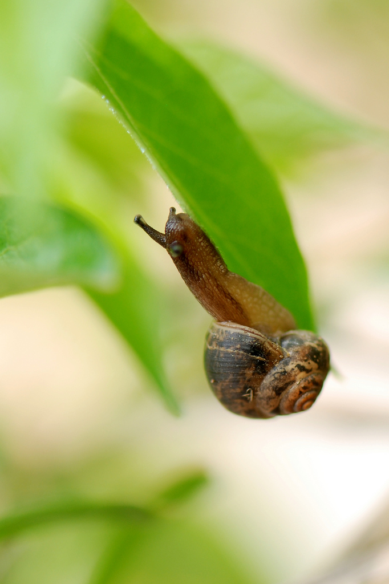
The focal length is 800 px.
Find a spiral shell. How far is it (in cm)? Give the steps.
Location: (264, 369)
Opposite edges: (204, 362), (324, 377)
Size in pixels = √((324 − 204)² + (377 − 362)²) = 121 px
Real size ≈ 1.8 cm
Distance = focal length × real size / size in pixels = 800 × 1.8 / 121 = 11.9 cm
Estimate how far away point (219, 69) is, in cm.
12.7
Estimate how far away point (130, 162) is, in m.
0.142
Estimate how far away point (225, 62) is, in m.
0.126
